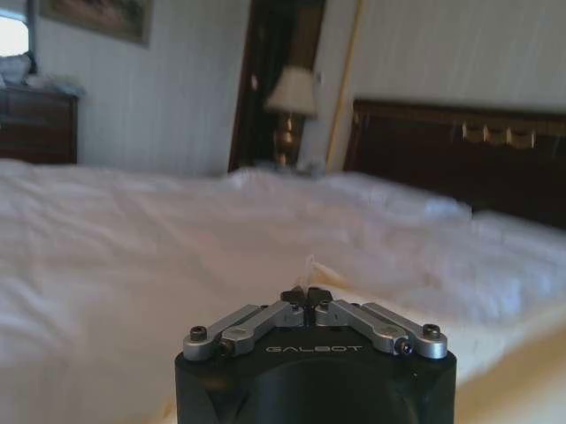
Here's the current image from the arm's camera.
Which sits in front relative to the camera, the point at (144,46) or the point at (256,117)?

the point at (144,46)

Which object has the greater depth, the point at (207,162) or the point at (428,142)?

the point at (207,162)

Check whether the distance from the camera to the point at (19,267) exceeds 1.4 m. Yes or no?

no

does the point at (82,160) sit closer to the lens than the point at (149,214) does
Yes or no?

no

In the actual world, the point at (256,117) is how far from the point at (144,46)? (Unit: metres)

1.26 m

